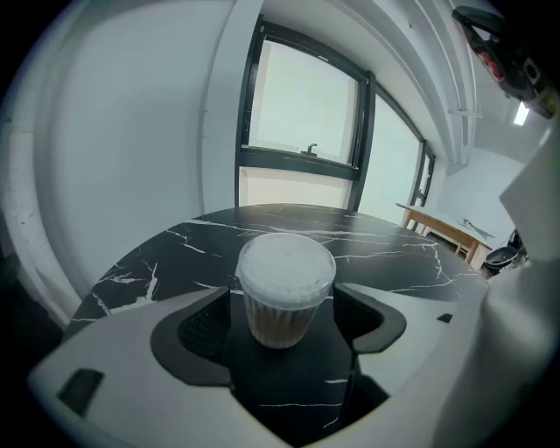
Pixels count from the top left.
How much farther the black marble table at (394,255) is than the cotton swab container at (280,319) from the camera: 0.132 m.
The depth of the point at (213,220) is 0.285 m.
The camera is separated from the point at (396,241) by 0.272 m.
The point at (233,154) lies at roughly 0.329 m from the camera.
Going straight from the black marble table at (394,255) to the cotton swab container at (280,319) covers 0.261 m.
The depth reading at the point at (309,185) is 0.836 m.
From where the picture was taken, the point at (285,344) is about 0.101 m away.
